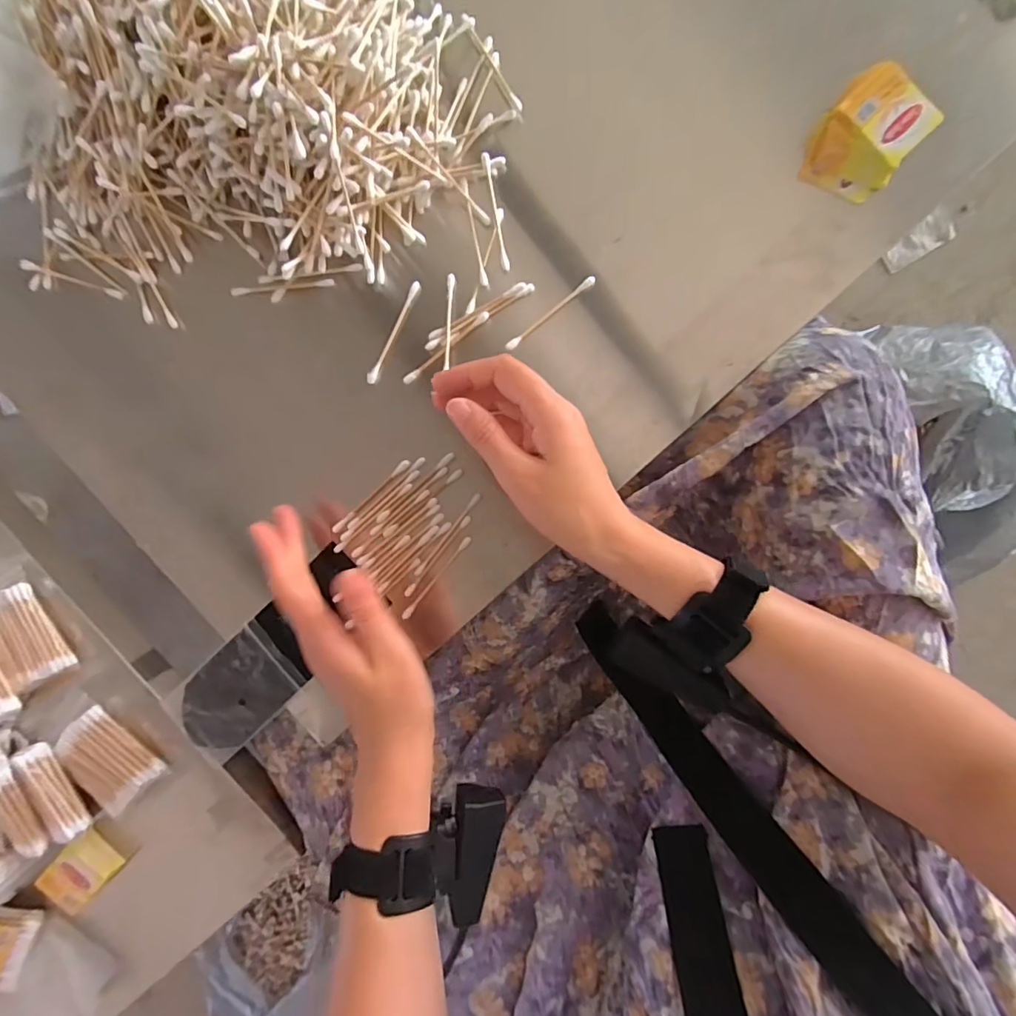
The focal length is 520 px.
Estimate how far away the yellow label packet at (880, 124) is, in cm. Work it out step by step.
Endpoints: (903, 68), (803, 180)
Real size ≈ 9.2 cm
Size in the image = √((903 - 803)² + (180 - 68)²) = 150 px
Distance from the camera = focal length · real size / size in the image = 520 · 9.2 / 150 = 31.9 cm
